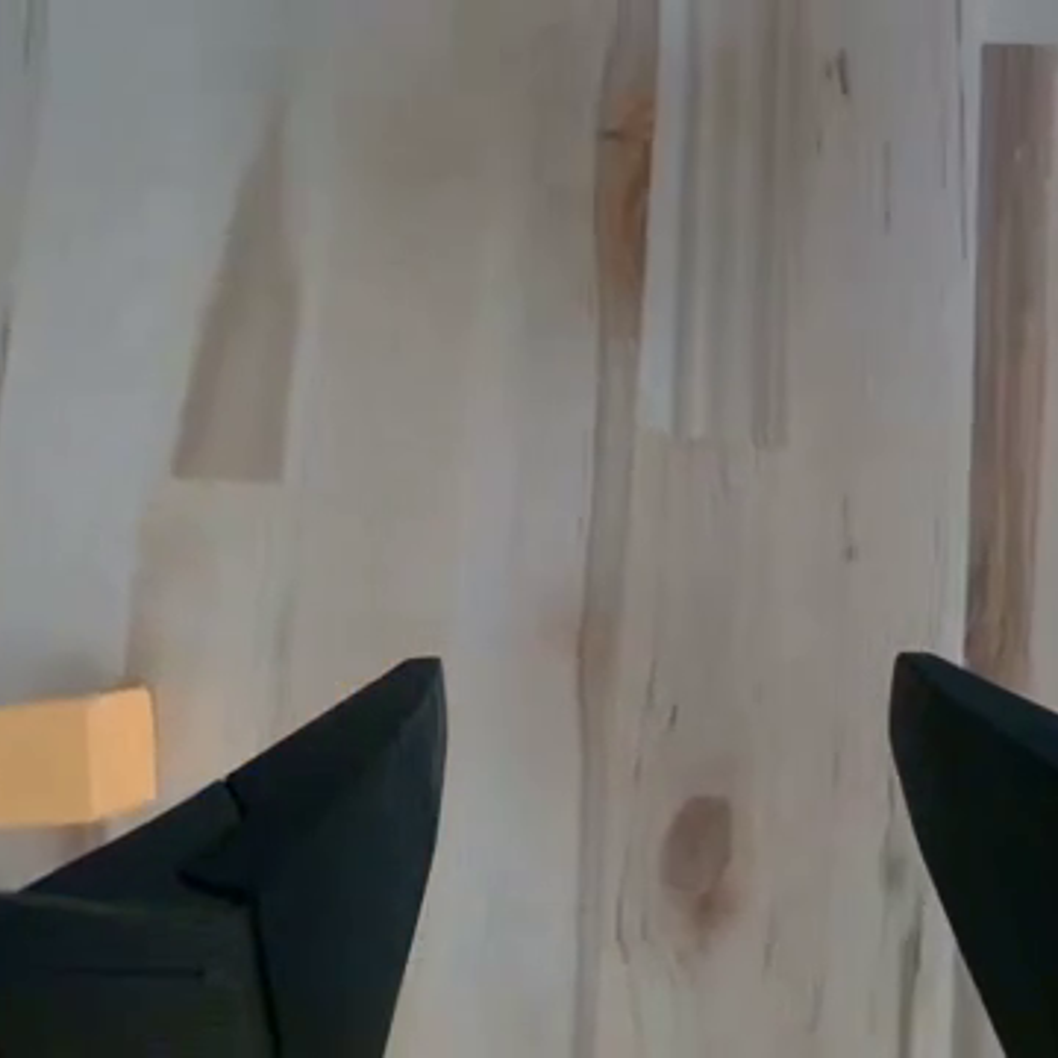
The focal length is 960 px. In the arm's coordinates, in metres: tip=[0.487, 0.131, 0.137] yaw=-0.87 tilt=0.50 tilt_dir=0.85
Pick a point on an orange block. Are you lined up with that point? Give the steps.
Orange block: pixel (63, 753)
Going straight down, the gripper lands at: (675, 677)
Error right in the image ≈ -0.143 m
Error up in the image ≈ -0.018 m
Image right, in the arm's axes = (cos(yaw), sin(yaw)) = (cos(-0.87), sin(-0.87)) = (0.645, -0.764)
Image up, in the arm's axes = (-sin(yaw), cos(yaw)) = (0.764, 0.645)
Move = error right × image right + error up × image up = -0.143 × (0.645, -0.764) + (-0.018) × (0.764, 0.645) = (-0.106, 0.098) m
New position = tip + move = (0.487, 0.131) + (-0.106, 0.098) = (0.381, 0.229) m
Distance to move = √((-0.106)² + 0.098²) = 0.144 m
Lined up (within 0.02 m)? 0.144 ≥ 0.02, so no
